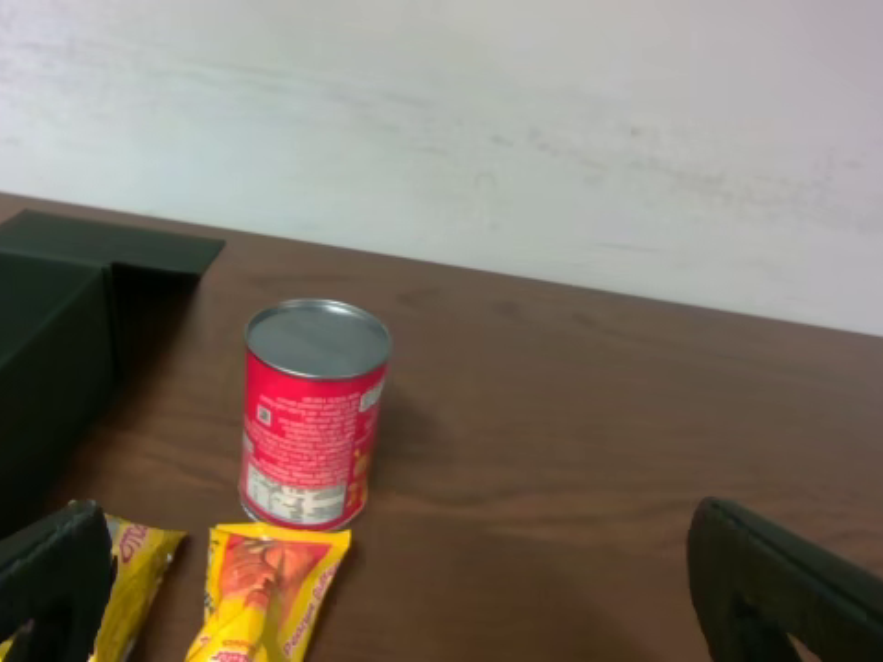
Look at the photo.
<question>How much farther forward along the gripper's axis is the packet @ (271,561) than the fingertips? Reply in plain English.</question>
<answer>The axial distance from the jaws to the packet @ (271,561) is 113 mm.</answer>
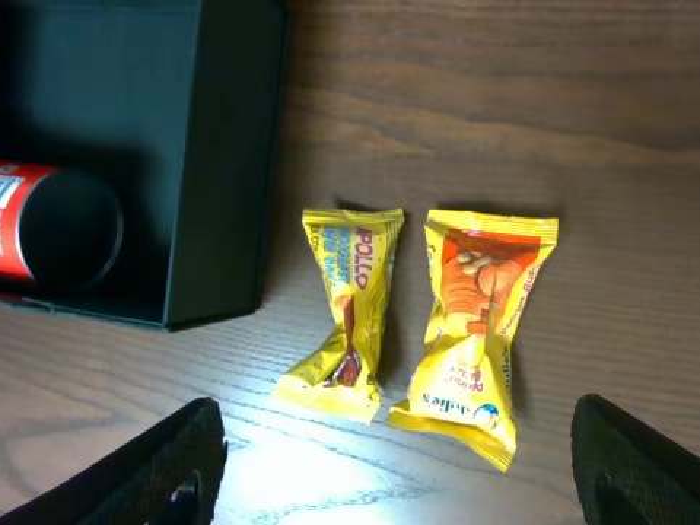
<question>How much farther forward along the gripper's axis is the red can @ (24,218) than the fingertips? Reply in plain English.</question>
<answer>The axial distance from the jaws to the red can @ (24,218) is 143 mm.</answer>
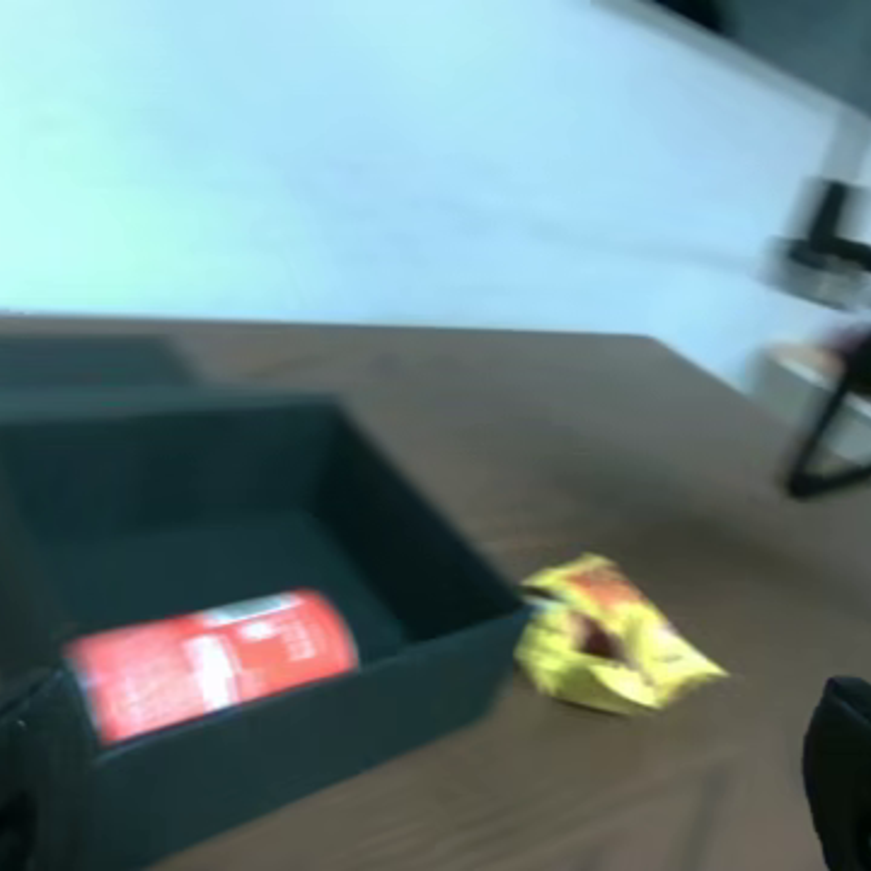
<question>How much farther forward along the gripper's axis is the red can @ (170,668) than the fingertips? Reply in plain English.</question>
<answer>The axial distance from the jaws to the red can @ (170,668) is 138 mm.</answer>
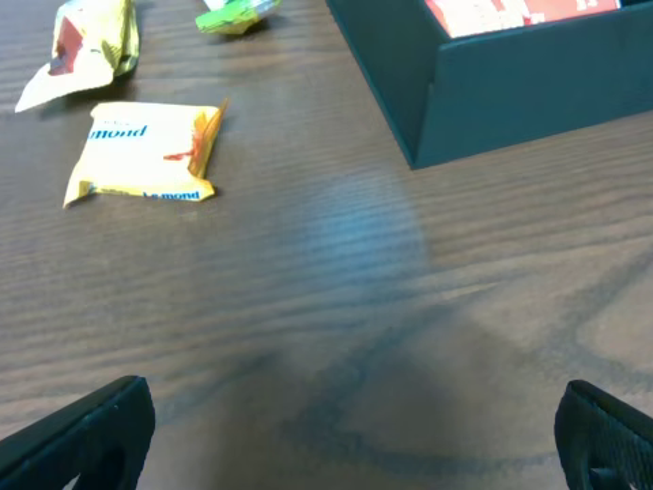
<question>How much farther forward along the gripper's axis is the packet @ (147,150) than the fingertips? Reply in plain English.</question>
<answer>The axial distance from the jaws to the packet @ (147,150) is 143 mm.</answer>
